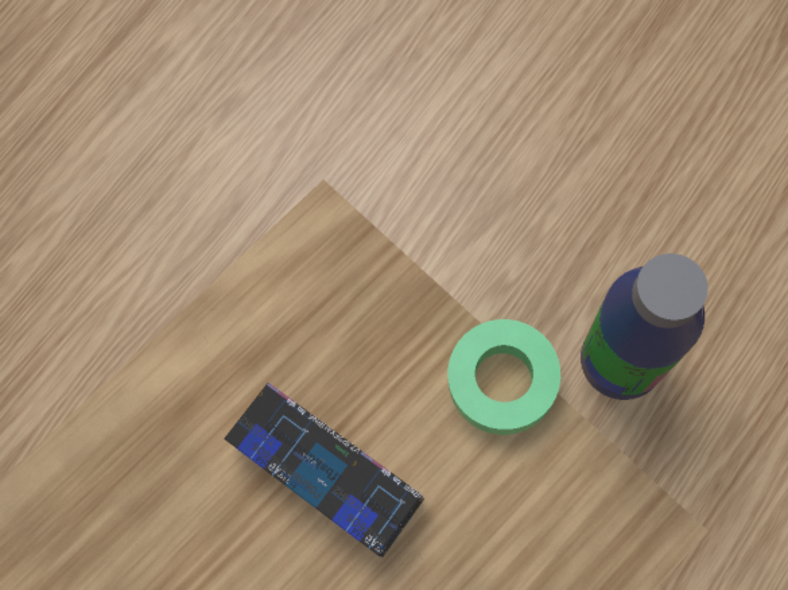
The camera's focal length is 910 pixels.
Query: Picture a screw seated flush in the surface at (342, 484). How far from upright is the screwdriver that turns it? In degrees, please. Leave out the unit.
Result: 0
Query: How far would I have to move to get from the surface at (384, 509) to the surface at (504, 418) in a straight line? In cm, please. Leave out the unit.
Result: 8.0
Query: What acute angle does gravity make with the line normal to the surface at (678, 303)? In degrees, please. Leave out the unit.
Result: 0
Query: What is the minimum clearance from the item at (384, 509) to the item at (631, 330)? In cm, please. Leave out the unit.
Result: 11.3
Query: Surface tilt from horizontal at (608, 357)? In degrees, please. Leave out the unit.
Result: 90
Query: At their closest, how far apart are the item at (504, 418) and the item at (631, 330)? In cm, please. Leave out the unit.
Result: 1.4
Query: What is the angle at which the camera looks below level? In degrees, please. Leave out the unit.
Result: 72
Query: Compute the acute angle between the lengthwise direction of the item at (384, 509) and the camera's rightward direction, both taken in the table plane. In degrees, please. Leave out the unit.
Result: 37
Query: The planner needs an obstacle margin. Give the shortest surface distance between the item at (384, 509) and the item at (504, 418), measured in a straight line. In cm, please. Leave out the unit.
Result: 4.9
